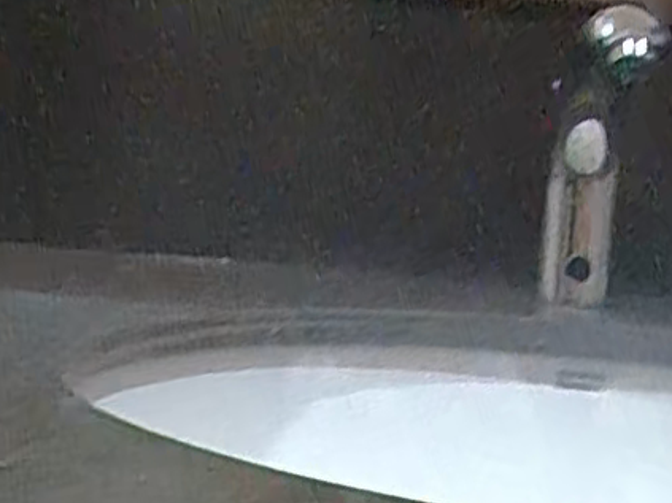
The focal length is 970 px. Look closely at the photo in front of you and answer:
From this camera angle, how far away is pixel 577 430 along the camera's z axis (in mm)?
560

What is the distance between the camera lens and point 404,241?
2.270 ft

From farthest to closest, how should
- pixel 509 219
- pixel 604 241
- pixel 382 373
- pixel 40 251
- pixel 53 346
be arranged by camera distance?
1. pixel 509 219
2. pixel 604 241
3. pixel 382 373
4. pixel 53 346
5. pixel 40 251

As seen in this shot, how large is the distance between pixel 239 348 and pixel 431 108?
0.205m

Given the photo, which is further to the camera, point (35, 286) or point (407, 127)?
point (407, 127)

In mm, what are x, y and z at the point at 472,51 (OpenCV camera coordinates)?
(81, -118, 571)

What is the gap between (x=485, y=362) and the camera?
22.08 inches

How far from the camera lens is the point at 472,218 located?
70.4 cm

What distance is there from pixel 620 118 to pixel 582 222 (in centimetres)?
7.5

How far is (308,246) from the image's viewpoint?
0.647 metres

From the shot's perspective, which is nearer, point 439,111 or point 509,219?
point 439,111

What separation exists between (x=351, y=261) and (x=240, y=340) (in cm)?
18.6

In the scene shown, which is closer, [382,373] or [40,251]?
[40,251]

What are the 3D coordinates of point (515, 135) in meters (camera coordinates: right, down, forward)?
(0.122, -0.079, 0.658)

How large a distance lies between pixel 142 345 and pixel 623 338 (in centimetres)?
26.6

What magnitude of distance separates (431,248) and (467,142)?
0.090 meters

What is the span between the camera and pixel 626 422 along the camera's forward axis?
1.813 feet

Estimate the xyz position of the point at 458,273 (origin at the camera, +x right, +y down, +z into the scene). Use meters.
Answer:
(0.093, 0.017, 0.733)

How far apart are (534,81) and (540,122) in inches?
1.28

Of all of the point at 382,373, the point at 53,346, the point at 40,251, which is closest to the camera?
the point at 40,251

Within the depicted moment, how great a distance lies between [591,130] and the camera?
577 mm

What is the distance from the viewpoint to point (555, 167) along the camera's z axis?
0.605 m

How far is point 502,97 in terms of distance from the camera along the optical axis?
621mm
